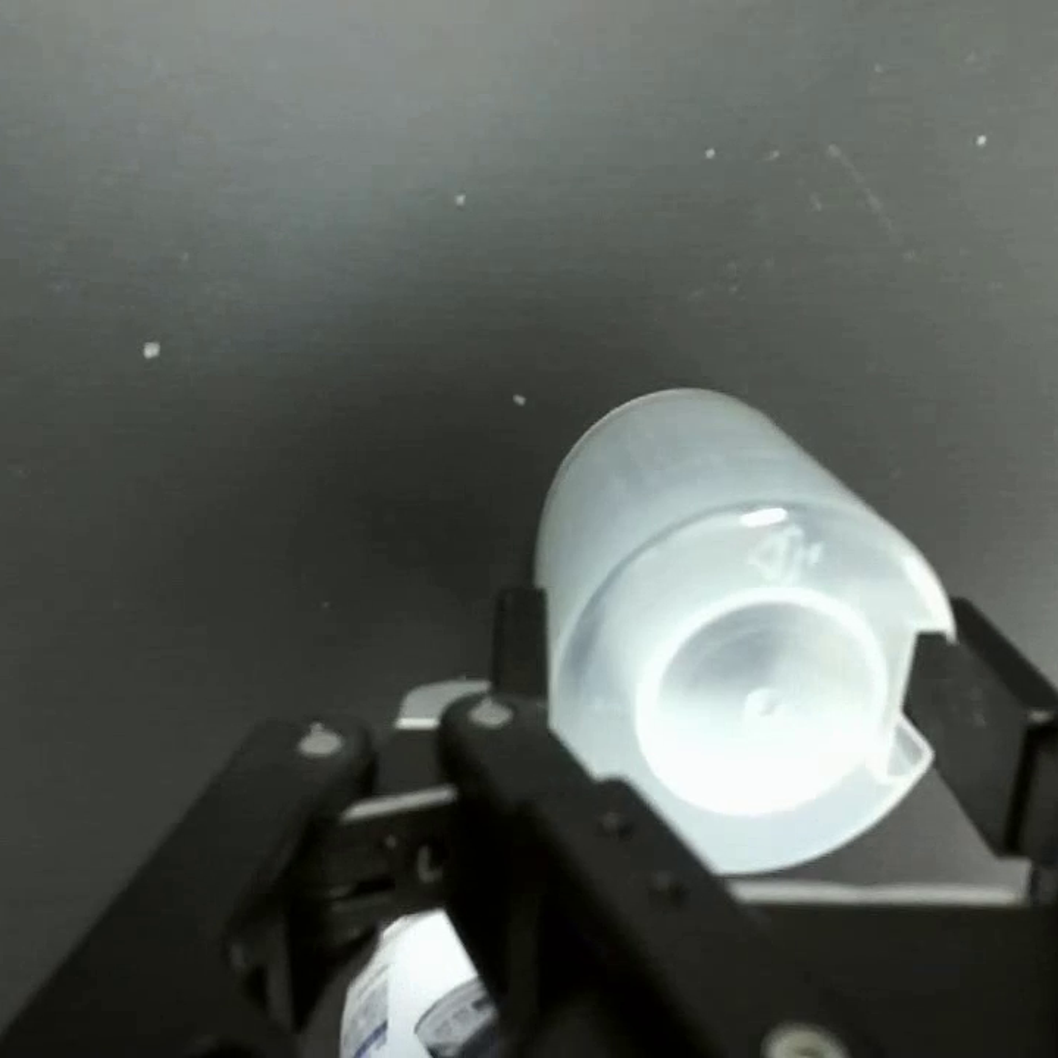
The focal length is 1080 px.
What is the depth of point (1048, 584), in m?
0.21
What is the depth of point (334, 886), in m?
0.11
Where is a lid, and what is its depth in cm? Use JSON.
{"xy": [728, 634], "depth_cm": 14.9}
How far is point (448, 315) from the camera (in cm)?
17.6
